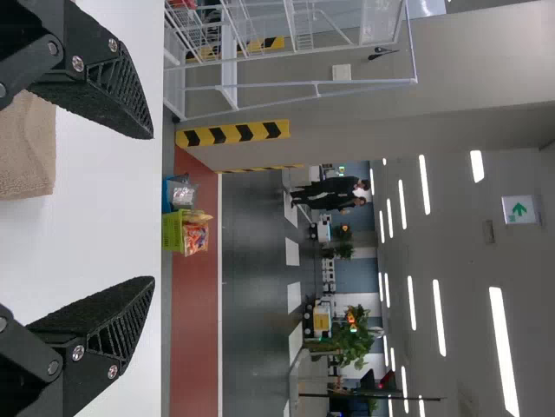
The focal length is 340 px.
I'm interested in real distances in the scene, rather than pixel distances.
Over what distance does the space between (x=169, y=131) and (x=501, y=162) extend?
311.9 centimetres

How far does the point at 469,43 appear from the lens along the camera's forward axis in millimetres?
2099

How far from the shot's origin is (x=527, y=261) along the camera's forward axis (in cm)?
301.2

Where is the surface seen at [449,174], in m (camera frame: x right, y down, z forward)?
(2.476, -0.476, 5.007)

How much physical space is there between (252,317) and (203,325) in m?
1.480

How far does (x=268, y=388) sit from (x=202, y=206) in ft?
10.022

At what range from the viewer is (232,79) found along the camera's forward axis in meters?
2.176

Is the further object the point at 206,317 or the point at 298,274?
the point at 298,274

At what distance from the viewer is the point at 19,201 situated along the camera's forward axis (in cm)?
31.5

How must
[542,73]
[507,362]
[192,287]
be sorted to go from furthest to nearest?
1. [507,362]
2. [192,287]
3. [542,73]

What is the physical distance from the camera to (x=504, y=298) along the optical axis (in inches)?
137.57

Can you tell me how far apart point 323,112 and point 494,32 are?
1149 millimetres

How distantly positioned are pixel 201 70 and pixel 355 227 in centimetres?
1167.9

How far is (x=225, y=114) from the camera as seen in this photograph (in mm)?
2324

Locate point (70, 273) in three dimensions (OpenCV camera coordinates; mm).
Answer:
(-229, 73, 368)

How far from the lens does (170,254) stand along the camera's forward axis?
2.200 metres

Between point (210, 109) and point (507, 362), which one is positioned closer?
point (210, 109)

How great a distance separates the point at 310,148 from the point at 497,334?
114.16 inches

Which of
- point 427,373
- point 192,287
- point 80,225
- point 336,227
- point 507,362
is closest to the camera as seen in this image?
point 80,225

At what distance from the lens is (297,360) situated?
6831mm

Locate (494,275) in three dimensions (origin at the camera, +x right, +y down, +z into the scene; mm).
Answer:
(2325, 758, 3692)

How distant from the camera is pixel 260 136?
7.539ft

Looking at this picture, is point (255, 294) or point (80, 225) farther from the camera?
point (255, 294)
